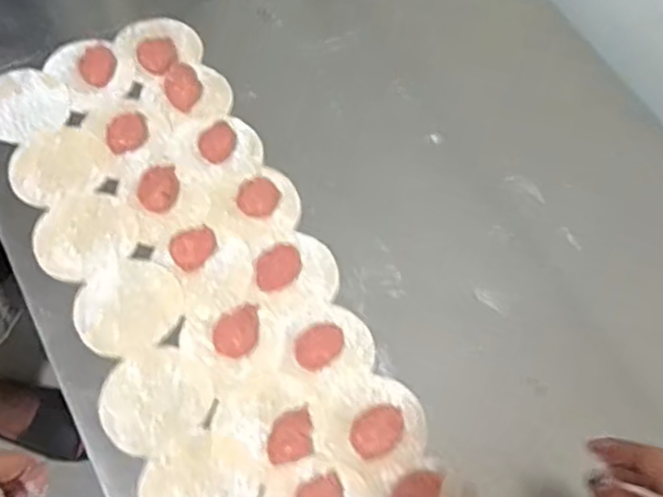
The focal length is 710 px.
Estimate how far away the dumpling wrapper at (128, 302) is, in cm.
58.2
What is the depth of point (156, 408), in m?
0.543
